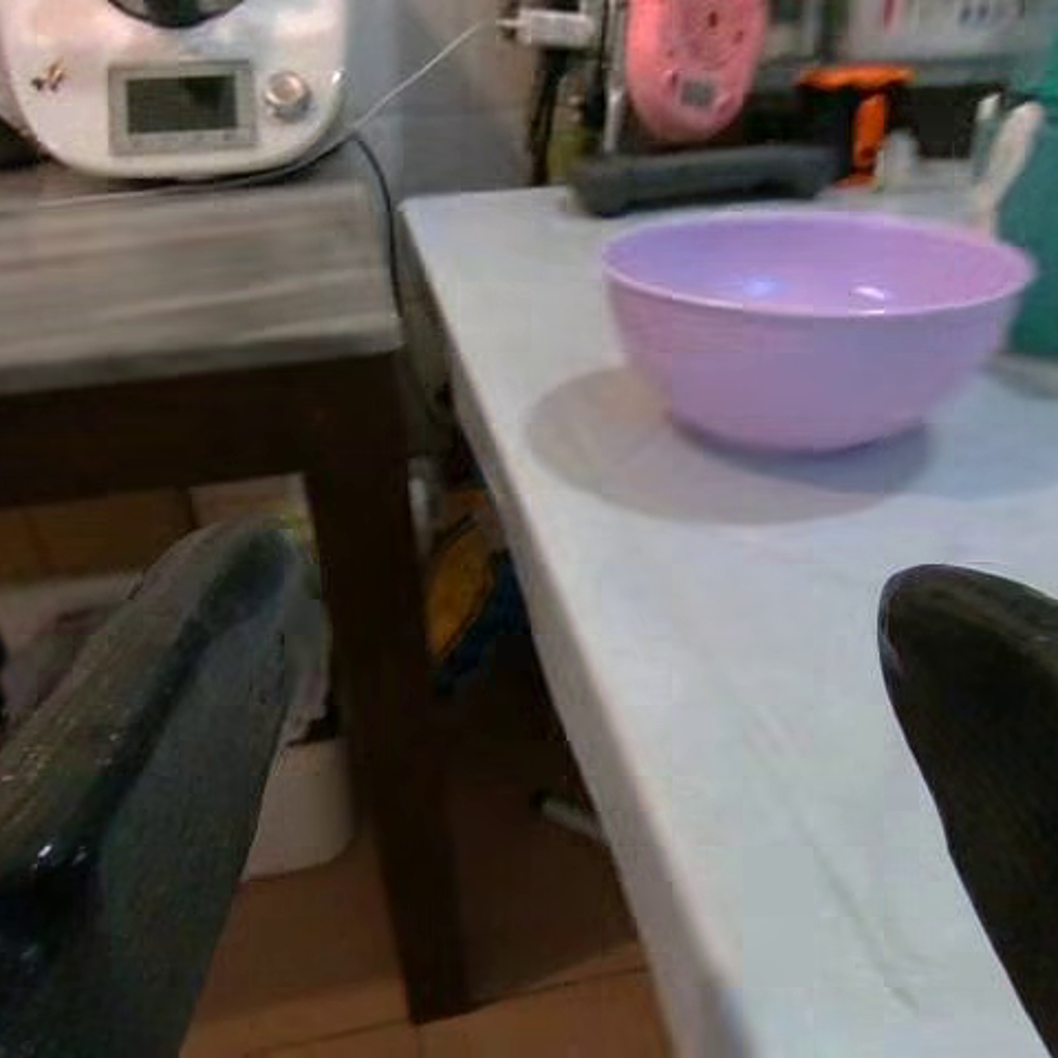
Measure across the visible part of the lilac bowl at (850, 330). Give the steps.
Physical span ≈ 11.8 cm
Opposite edges: (620, 330), (1003, 330)
Apparent span = 1003 − 620 = 383 px
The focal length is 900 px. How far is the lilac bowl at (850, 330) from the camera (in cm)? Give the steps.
Depth = focal length × physical span / apparent span = 900 × 11.8 / 383 = 27.7 cm
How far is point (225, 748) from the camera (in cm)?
7.7
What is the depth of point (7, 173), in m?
0.86
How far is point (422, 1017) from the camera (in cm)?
87.1
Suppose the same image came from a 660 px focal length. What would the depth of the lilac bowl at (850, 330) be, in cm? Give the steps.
Depth = focal length × physical span / apparent span = 660 × 11.8 / 383 = 20.3 cm
